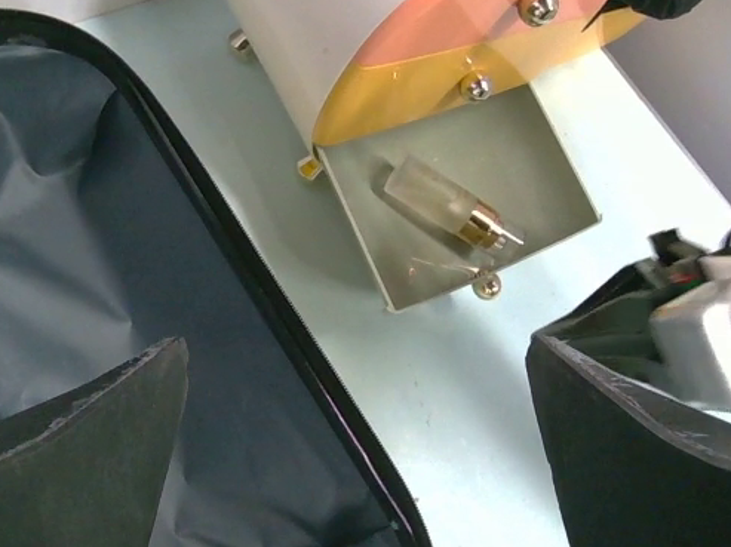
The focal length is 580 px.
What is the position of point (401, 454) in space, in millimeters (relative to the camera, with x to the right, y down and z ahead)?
(27, 136, 435)

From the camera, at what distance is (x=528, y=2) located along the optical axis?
33.1cm

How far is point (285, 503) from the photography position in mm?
348

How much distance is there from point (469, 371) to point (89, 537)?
0.408 metres

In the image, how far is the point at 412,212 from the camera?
0.496 meters

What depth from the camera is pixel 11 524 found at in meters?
0.074

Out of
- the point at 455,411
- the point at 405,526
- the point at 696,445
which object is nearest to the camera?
the point at 696,445

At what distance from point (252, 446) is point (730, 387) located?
252 mm

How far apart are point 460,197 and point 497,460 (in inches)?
8.47

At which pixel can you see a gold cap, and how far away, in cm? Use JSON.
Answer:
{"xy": [482, 226], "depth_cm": 47.5}

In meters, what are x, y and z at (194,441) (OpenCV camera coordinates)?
(-0.108, 0.106, 0.366)

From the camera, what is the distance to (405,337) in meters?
0.468

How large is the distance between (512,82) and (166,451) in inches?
15.70

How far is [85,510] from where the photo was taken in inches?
3.67

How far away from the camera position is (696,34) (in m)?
0.660

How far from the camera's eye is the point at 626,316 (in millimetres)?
290

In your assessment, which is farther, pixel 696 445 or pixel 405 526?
pixel 405 526
